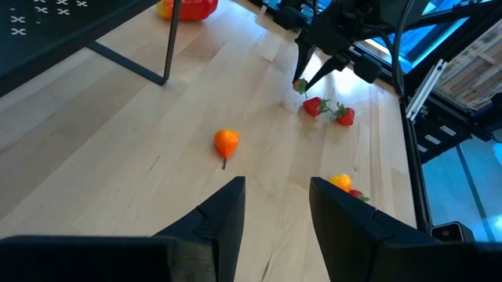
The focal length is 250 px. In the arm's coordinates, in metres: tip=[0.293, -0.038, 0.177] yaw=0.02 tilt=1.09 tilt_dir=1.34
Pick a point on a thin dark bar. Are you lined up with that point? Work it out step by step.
Thin dark bar: pixel (138, 70)
Where the gripper would land if it went straight down: (184, 275)
Offset right in the image: about -0.110 m
Offset up in the image: about 0.253 m
Image right, in the arm's axes = (cos(yaw), sin(yaw)) = (cos(0.02), sin(0.02)) = (1.000, 0.020)
Image up, in the arm's axes = (-sin(yaw), cos(yaw)) = (-0.020, 1.000)
Move = offset right * image right + offset up * image up = -0.110 * (1.000, 0.020) + 0.253 * (-0.020, 1.000) = (-0.115, 0.251) m
Target = tip + move = (0.293, -0.038) + (-0.115, 0.251) = (0.178, 0.213) m
Length of the move = sqrt((-0.115)^2 + 0.251^2) = 0.276 m
Lined up (within 0.02 m)? 0.276 >= 0.02, so no
